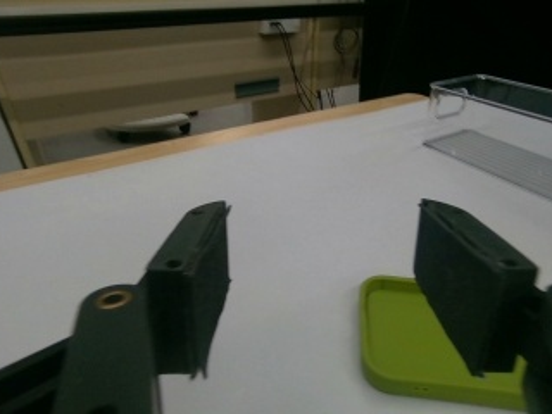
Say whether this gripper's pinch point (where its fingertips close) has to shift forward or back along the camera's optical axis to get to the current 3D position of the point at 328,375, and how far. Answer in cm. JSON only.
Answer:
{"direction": "forward", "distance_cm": 8.1}

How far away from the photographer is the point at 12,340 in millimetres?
213

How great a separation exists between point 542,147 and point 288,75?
1414 mm

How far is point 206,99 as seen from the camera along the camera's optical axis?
1.51m

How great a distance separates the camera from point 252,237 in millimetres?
297

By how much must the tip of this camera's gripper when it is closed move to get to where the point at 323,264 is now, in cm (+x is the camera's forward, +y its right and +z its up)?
(15.5, 2.1, -3.5)

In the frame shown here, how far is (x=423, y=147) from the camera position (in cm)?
44.9

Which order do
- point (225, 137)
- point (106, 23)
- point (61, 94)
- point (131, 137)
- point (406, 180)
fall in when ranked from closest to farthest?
point (406, 180) → point (225, 137) → point (106, 23) → point (61, 94) → point (131, 137)

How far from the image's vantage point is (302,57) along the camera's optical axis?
1.63 m

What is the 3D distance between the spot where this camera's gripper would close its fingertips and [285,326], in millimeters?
126

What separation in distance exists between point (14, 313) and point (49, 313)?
0.02 meters

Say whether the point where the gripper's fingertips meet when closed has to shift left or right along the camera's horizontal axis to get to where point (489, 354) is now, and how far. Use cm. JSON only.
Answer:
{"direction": "right", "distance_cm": 2.8}

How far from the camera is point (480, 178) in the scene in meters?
0.38

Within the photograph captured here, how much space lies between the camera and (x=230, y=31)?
142.4 centimetres

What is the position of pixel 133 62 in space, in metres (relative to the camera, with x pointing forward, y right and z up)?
(1.316, -0.499, 0.506)

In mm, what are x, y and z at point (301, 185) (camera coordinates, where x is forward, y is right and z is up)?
(369, 25, 21)

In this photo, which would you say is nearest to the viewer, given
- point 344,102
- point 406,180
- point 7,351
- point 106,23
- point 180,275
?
point 180,275

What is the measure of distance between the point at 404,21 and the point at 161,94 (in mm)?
942

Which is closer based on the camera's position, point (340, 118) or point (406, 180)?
point (406, 180)

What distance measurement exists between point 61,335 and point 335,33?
5.611 feet

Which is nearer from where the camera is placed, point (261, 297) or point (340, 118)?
point (261, 297)

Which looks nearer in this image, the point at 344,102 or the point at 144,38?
the point at 144,38

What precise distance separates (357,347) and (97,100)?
4.518ft

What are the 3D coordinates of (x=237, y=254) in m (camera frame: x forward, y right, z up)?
(0.278, -0.029, -0.035)

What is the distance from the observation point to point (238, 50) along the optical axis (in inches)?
58.16

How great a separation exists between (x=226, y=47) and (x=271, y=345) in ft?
4.70

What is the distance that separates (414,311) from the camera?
22.6cm
